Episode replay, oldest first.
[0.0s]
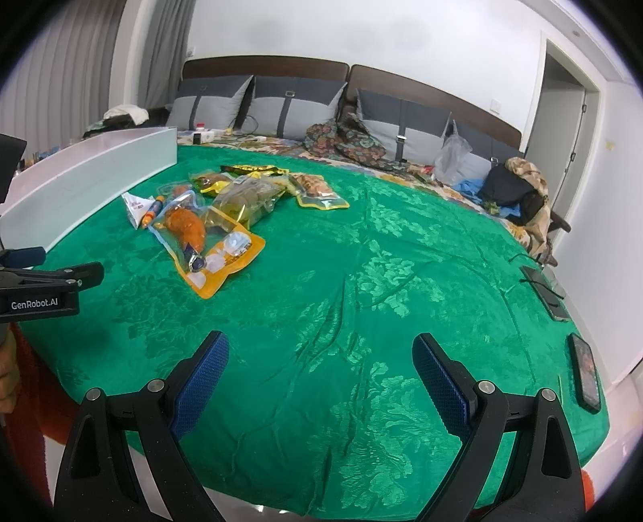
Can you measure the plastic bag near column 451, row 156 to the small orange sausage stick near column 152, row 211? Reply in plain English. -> The plastic bag near column 451, row 156 and the small orange sausage stick near column 152, row 211 are 1417mm apart.
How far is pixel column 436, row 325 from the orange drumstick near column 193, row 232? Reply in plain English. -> The estimated distance from the orange drumstick near column 193, row 232 to pixel column 436, row 325 is 297mm.
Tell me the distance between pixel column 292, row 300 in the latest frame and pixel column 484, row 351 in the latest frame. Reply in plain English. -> Measured in 3D, the distance from pixel column 292, row 300 in the latest frame to pixel column 484, row 351 in the latest frame is 222mm.
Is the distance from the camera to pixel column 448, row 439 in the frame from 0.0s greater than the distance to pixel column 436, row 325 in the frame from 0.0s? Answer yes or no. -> no
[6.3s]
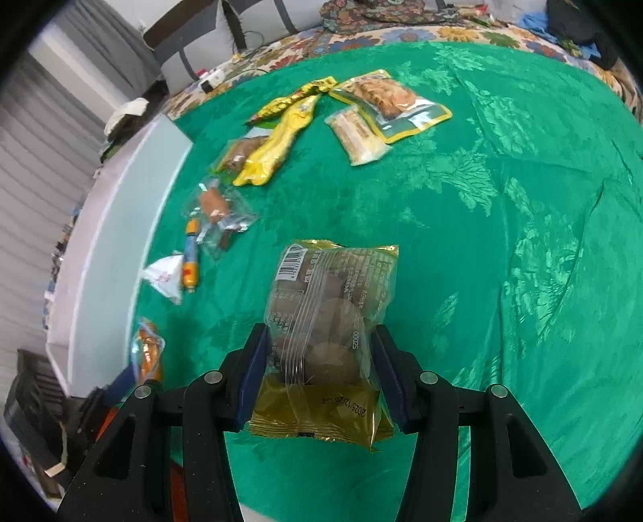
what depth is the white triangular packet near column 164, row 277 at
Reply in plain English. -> The scene depth at the white triangular packet near column 164, row 277 is 242mm.
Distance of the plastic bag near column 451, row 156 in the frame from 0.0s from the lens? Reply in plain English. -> The camera sees the plastic bag near column 451, row 156 in the frame from 0.0s at a depth of 1158mm.
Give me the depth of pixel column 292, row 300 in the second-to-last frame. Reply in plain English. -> Pixel column 292, row 300 in the second-to-last frame lies at roughly 242mm from the camera.
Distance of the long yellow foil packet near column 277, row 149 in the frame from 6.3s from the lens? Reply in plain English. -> Measured from the camera, the long yellow foil packet near column 277, row 149 in the frame from 6.3s is 269mm away.
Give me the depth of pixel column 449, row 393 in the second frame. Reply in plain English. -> The range from the camera to pixel column 449, row 393 in the second frame is 63mm.
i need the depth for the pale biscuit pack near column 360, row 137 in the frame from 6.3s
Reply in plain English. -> Relative to the camera, the pale biscuit pack near column 360, row 137 in the frame from 6.3s sits at a depth of 237mm.
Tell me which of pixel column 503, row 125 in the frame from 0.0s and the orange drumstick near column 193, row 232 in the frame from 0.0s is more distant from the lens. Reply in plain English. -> Between pixel column 503, row 125 in the frame from 0.0s and the orange drumstick near column 193, row 232 in the frame from 0.0s, the object deeper in the scene is pixel column 503, row 125 in the frame from 0.0s.
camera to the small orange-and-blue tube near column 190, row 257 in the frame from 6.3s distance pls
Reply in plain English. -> From the lens, the small orange-and-blue tube near column 190, row 257 in the frame from 6.3s is about 268mm away.
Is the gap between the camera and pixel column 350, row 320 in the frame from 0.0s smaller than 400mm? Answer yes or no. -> yes
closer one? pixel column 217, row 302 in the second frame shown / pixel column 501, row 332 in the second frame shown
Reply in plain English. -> Of pixel column 217, row 302 in the second frame shown and pixel column 501, row 332 in the second frame shown, the lower depth value goes to pixel column 501, row 332 in the second frame shown.
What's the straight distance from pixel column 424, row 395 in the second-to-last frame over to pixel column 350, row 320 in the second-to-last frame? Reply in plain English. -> The estimated distance from pixel column 350, row 320 in the second-to-last frame to pixel column 424, row 395 in the second-to-last frame is 101mm.
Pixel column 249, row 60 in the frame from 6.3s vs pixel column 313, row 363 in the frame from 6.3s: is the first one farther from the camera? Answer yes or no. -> yes
